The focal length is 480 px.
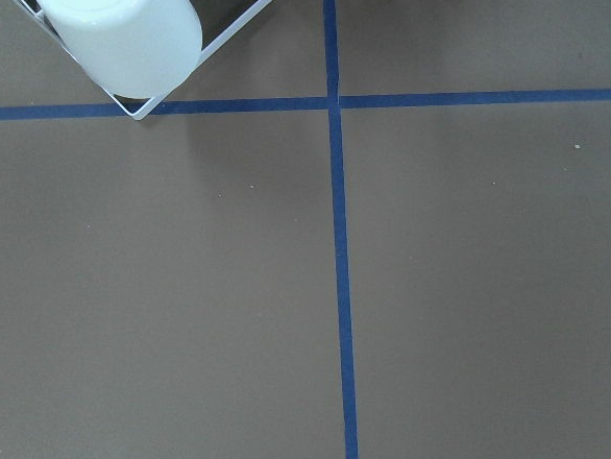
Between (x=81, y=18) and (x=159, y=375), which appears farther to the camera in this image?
(x=159, y=375)

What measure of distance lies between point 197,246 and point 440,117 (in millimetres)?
225

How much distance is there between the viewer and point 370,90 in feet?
1.31

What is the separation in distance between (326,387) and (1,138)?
1.073 ft

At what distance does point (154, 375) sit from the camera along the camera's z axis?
387mm

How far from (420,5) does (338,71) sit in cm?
8.9

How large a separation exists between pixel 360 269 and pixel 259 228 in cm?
8.9

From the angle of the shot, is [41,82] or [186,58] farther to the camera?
[41,82]

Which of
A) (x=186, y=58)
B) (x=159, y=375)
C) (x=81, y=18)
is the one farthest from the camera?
(x=159, y=375)

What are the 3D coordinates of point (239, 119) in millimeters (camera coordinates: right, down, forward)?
(-54, -89, 394)

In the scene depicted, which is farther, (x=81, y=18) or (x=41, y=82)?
(x=41, y=82)

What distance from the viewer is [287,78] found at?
0.40 meters

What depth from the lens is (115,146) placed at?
0.39m

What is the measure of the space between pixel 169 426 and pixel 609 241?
394mm

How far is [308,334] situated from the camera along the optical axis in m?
0.39

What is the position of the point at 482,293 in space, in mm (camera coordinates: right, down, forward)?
(146, 53, 400)

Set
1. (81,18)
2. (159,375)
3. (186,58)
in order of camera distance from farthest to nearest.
(159,375) > (186,58) > (81,18)

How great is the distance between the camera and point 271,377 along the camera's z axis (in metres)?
0.39

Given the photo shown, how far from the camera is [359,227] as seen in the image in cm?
39.7

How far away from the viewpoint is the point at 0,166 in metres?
0.39

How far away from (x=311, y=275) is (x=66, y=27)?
0.794 ft

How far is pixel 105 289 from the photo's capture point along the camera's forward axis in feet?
1.27

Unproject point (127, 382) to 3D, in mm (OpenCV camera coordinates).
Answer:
(-141, 122, 386)
